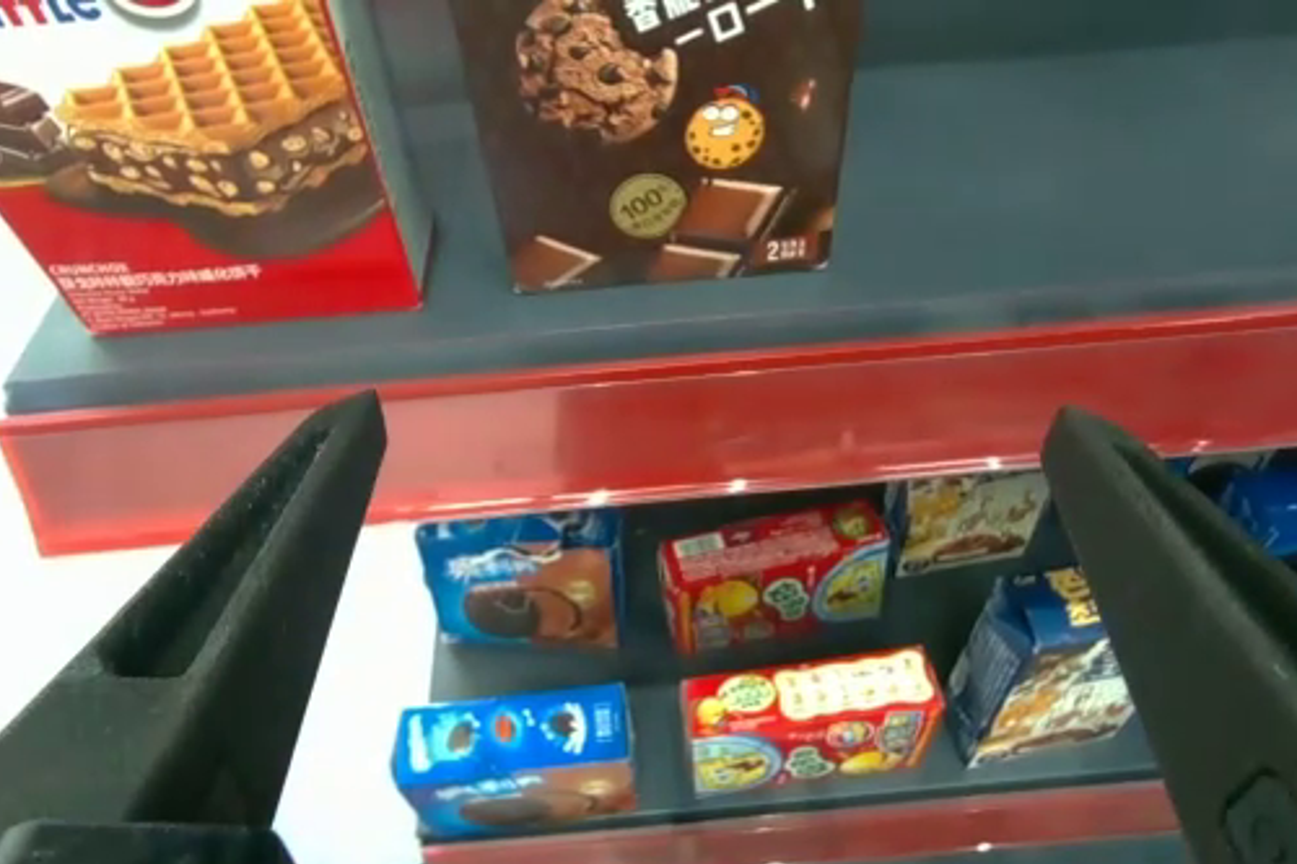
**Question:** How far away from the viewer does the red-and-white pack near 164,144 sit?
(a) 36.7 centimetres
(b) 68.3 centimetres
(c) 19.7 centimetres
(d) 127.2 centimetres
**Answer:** (c) 19.7 centimetres

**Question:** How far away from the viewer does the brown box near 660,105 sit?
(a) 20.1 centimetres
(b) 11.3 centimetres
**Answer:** (a) 20.1 centimetres

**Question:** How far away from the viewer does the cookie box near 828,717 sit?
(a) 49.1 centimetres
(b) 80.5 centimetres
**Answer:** (a) 49.1 centimetres

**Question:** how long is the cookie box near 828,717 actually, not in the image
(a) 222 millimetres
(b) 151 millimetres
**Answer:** (b) 151 millimetres

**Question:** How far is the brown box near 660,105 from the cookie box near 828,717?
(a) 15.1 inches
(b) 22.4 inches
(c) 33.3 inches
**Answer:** (a) 15.1 inches

